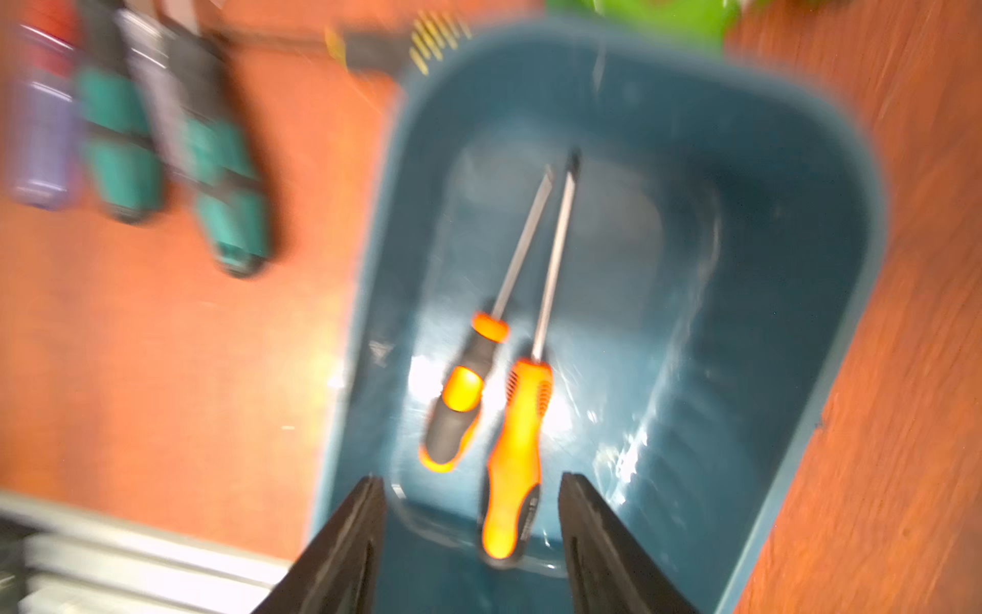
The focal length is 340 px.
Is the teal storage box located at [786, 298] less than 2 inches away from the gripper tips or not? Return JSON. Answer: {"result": false}
